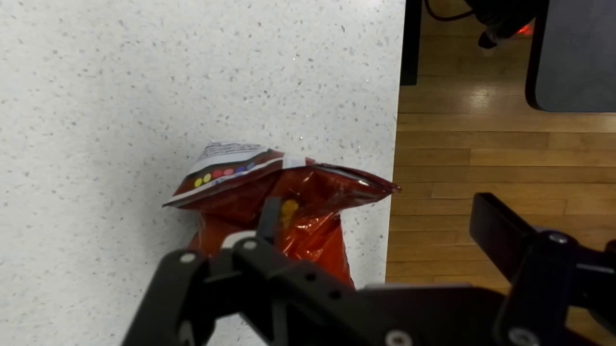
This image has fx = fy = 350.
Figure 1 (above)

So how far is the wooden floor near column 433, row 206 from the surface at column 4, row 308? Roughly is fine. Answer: It's about 45 inches.
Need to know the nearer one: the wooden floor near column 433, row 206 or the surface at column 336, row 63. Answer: Going with the surface at column 336, row 63.
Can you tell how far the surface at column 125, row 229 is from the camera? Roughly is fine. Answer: I'd estimate 10 inches.
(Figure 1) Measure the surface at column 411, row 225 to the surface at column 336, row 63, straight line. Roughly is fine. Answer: 42 inches or so.
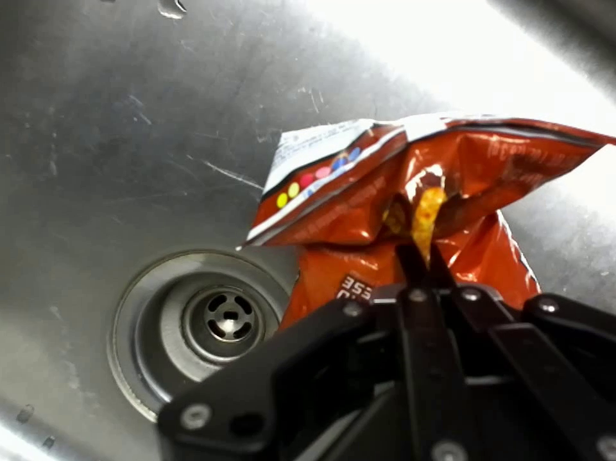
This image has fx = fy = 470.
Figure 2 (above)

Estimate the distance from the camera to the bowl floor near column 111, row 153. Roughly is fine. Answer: The bowl floor near column 111, row 153 sits about 10 inches away.
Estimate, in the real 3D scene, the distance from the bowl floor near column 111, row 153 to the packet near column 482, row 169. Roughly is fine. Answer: Straight line: 8 inches.
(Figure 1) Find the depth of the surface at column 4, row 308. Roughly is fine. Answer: 10 inches.
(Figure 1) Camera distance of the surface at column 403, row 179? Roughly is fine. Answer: Depth: 46 inches.
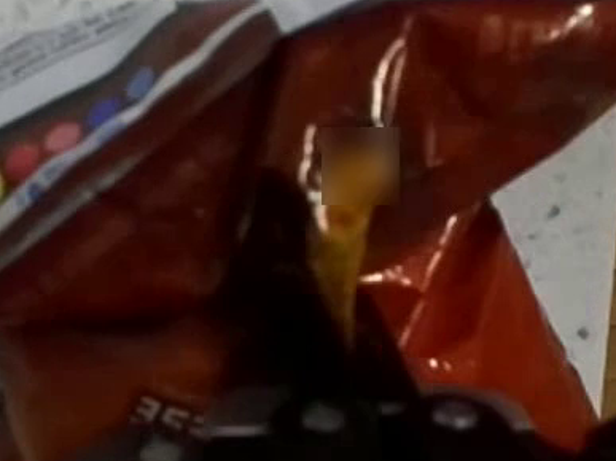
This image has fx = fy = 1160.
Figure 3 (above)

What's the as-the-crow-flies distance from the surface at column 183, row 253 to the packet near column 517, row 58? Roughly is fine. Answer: Just about 2 inches.
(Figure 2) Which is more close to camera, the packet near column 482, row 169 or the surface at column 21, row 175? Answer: The packet near column 482, row 169, by the look of it.
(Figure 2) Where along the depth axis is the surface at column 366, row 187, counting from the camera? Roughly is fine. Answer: 6 inches or so.
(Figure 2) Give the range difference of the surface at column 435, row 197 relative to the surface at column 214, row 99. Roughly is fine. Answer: My estimate is -4 inches.
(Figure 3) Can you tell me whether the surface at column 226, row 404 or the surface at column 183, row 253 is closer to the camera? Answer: Closer: the surface at column 226, row 404
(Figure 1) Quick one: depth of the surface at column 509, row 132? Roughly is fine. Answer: 45 inches.
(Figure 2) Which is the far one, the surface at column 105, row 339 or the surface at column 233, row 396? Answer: Farther: the surface at column 105, row 339
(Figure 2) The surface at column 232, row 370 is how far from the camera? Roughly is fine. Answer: The camera is 4 inches from the surface at column 232, row 370.
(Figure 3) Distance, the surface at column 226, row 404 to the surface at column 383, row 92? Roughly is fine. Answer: Around 2 inches, point to point.
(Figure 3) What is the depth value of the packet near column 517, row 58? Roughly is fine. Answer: About 6 inches.
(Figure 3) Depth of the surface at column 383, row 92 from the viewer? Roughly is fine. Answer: 6 inches or so.
